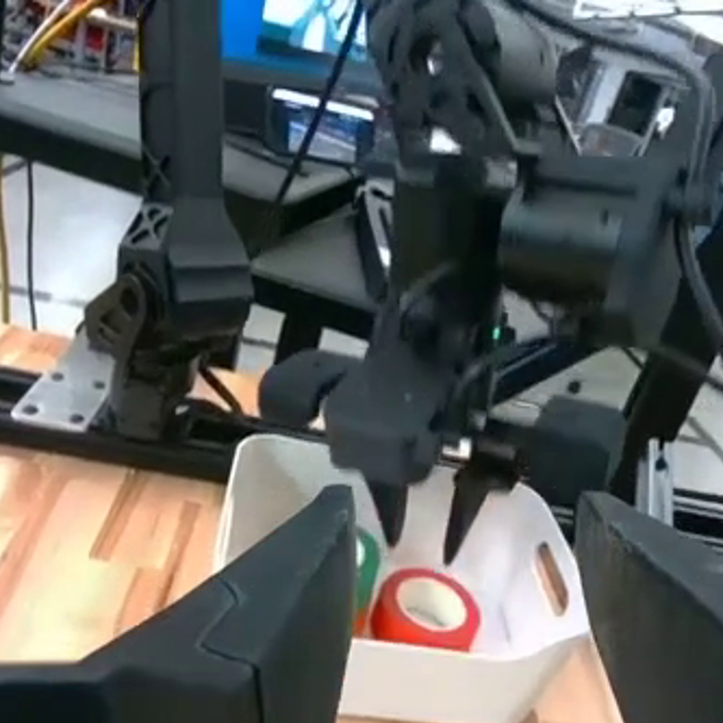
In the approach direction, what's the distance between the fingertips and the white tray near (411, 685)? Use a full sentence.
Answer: The approach depth from the fingertips to the white tray near (411, 685) is about 18.7 centimeters.
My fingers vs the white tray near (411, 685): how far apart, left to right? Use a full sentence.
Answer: The arm's lateral step to align the jaws with the white tray near (411, 685) is 0.8 centimeters left.
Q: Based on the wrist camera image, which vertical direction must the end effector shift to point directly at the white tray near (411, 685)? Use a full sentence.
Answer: Seen from the hand camera, aiming at the white tray near (411, 685) calls for a shift down.
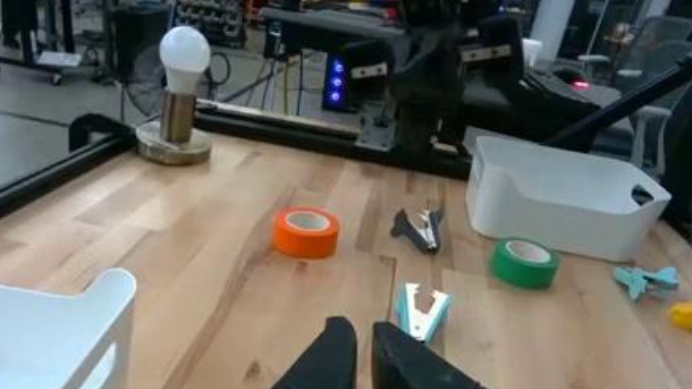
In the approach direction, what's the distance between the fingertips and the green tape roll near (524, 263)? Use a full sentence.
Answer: The approach depth from the fingertips to the green tape roll near (524, 263) is about 36.0 centimeters.
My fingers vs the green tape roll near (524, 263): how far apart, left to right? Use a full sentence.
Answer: The arm's lateral step to align the jaws with the green tape roll near (524, 263) is 18.8 centimeters right.
